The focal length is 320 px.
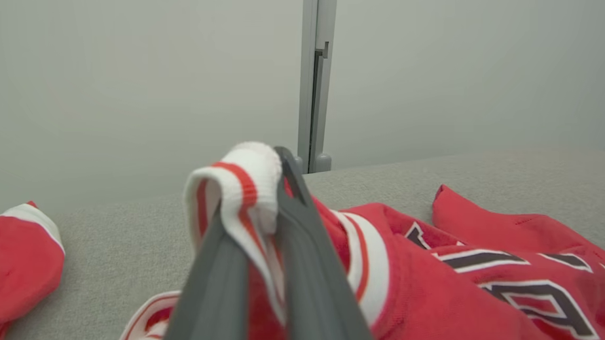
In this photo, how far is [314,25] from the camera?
0.616 metres

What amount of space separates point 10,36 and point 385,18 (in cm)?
68.6

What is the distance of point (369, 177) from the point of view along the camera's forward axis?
444mm

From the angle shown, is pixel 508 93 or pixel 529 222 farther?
pixel 508 93

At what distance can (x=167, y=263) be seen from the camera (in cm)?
28.4

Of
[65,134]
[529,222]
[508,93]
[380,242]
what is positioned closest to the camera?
[380,242]

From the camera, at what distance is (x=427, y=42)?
70.2cm

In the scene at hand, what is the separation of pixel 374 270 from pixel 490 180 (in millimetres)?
399

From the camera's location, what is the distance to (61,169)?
1.925 ft

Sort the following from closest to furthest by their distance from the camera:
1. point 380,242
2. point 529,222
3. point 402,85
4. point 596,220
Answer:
point 380,242
point 529,222
point 596,220
point 402,85

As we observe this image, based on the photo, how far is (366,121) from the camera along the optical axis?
2.482 ft

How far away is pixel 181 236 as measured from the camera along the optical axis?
0.319 meters

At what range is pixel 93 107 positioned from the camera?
55.2 cm

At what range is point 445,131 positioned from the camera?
84.0 centimetres

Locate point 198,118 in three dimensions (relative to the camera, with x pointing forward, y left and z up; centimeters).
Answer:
(62.6, 21.0, 10.3)

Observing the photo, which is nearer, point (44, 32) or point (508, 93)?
point (44, 32)

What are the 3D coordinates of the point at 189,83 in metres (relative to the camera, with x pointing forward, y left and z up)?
(0.588, 0.216, 0.166)

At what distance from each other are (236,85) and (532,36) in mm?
723

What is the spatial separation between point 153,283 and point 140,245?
5.8cm

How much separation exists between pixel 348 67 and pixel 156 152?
438mm

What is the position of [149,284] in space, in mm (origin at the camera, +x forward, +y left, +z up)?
(263, 126, -95)

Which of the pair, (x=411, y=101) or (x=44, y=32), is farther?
(x=411, y=101)

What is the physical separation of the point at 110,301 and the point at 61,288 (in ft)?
0.163
